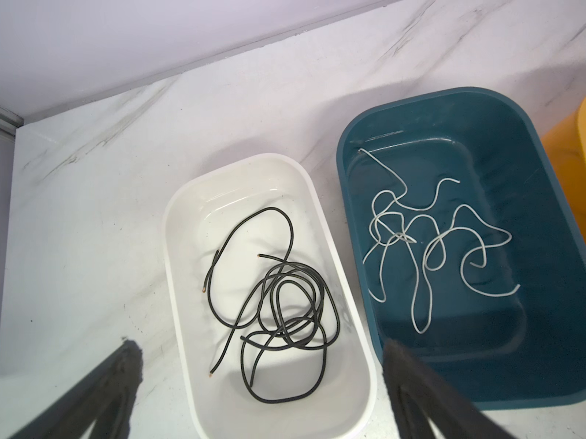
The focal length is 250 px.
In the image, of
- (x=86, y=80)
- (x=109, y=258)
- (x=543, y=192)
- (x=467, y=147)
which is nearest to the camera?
(x=543, y=192)

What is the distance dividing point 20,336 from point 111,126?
0.307 meters

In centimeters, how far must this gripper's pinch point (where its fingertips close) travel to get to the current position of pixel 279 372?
20.2

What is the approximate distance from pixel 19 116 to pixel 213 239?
0.461 m

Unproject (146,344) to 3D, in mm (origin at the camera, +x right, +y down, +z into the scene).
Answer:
(-181, 144, 287)

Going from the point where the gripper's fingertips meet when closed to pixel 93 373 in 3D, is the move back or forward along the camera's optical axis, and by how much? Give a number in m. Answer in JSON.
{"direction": "back", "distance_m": 0.024}

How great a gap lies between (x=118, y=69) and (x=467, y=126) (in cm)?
48.6

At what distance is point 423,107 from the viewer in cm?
25.9

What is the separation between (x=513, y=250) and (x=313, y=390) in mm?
233

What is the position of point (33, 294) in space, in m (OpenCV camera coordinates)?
(-0.368, 0.100, 0.310)

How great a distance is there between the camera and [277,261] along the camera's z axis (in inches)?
11.46

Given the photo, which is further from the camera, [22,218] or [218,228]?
[22,218]

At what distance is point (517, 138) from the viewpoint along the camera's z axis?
24.4 cm

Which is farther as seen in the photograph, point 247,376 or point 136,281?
point 136,281

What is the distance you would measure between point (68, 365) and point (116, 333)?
0.076 metres

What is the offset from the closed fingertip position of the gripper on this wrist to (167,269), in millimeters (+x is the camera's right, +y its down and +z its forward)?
(-114, -2, 141)

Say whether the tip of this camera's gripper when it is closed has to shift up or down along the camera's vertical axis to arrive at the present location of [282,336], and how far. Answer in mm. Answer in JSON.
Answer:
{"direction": "down", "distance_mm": 67}

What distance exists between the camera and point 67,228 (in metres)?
0.325

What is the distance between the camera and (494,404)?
0.198 m

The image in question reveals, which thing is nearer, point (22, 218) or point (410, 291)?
point (410, 291)

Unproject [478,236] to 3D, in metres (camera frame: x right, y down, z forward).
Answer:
(0.187, 0.016, 0.279)

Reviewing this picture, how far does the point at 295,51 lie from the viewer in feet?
1.143

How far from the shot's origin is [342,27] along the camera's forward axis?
349 millimetres

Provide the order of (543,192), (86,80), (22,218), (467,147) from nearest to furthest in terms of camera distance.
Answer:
(543,192), (467,147), (22,218), (86,80)

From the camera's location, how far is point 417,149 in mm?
301

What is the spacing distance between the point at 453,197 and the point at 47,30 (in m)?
0.543

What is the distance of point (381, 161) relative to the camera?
0.301 metres
